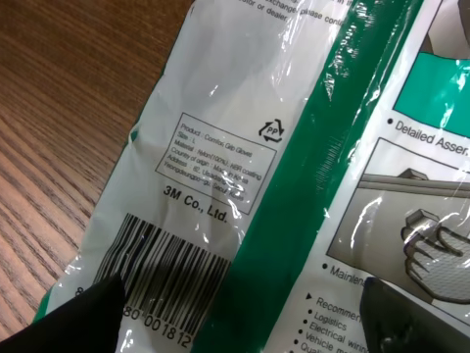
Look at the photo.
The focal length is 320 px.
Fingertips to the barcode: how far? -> About 2.4 cm
